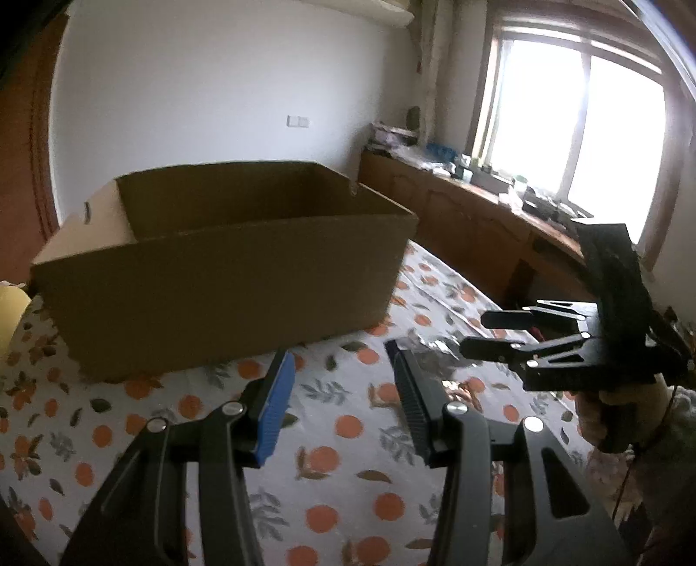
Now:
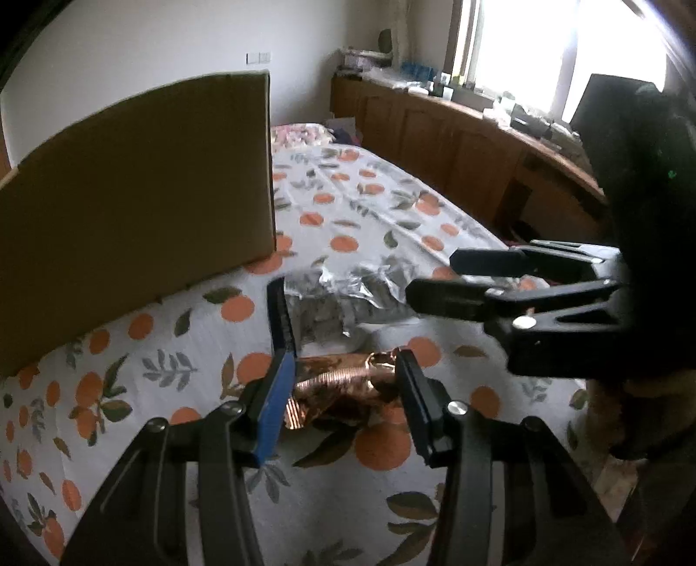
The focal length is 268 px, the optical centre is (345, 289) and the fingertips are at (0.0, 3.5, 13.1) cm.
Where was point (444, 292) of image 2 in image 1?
[484, 345]
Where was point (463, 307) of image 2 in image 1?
[496, 355]
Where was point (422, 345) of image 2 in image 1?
[474, 381]
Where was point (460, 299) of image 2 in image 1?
[494, 350]
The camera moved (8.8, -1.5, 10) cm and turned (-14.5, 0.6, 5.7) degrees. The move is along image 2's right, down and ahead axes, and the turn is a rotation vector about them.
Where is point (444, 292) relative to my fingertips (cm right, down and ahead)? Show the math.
In image 1: (484, 345)
Lens distortion: too large to triangulate
Depth ≈ 12.0 cm
Right of the camera ≈ 4.7 cm
Down from the camera ≈ 0.2 cm
From the fingertips = (right, down, depth) − fingertips = (4.7, 0.2, 12.0) − (0.0, 3.5, 13.1) = (4.7, -3.3, -1.1) cm
Between the fingers? no
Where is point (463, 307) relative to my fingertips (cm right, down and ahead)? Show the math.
In image 1: (496, 355)
Lens distortion: too large to triangulate
Depth ≈ 11.2 cm
Right of the camera ≈ 5.3 cm
Down from the camera ≈ 0.8 cm
From the fingertips = (right, down, depth) − fingertips = (5.3, 0.8, 11.2) − (0.0, 3.5, 13.1) = (5.3, -2.7, -1.9) cm
Between the fingers? no
